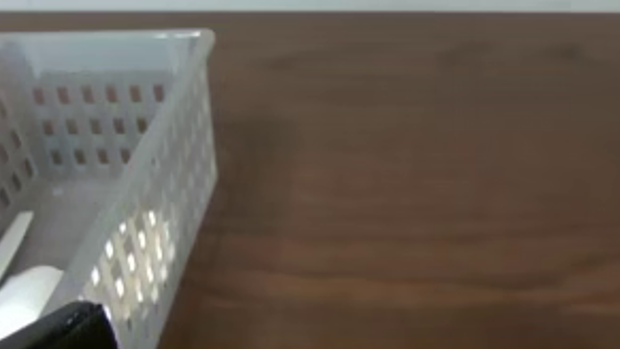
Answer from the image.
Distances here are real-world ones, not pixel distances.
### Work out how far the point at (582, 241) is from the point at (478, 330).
Approximately 8.3 cm.

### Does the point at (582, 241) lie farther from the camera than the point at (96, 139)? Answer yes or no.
no

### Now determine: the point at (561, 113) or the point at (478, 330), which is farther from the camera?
The point at (561, 113).

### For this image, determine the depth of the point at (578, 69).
Its depth is about 49.7 cm.

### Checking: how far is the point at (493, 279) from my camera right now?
33.7 cm or so.

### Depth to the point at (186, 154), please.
It's roughly 36.3 cm from the lens.

